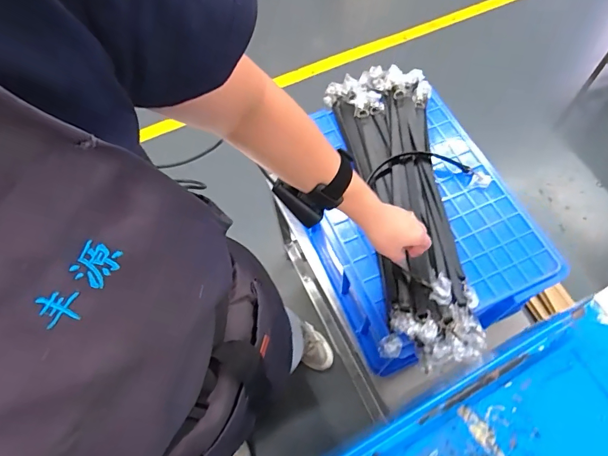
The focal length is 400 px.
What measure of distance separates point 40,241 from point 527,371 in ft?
1.49

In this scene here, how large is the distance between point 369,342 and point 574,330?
1.325 ft

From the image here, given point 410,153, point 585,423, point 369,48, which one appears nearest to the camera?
point 585,423

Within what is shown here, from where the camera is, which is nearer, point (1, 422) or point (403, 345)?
point (1, 422)

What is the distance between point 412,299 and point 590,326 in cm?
24.1

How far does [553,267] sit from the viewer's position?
65.8 centimetres

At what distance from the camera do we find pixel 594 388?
404 millimetres

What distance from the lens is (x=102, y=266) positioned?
0.17 m

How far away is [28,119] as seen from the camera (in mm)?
131

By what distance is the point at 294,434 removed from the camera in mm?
1200

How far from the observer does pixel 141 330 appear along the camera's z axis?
0.19 meters

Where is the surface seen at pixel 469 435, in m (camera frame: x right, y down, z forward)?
(0.169, 0.211, 0.389)

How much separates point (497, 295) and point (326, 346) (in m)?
0.73

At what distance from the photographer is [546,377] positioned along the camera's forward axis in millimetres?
411

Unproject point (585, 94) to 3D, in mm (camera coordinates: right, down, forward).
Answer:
(1382, -653, 1884)

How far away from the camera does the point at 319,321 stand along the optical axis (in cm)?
128.9

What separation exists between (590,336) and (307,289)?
3.049 feet

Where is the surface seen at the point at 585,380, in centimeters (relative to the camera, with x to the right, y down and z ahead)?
(30.4, 16.4, 40.8)

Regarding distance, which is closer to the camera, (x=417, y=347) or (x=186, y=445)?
(x=186, y=445)

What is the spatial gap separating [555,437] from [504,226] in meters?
0.40

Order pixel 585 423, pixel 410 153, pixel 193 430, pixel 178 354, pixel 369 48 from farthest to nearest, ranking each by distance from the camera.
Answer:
pixel 369 48, pixel 410 153, pixel 585 423, pixel 193 430, pixel 178 354

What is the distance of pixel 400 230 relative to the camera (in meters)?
0.49

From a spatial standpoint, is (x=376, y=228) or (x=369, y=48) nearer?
(x=376, y=228)
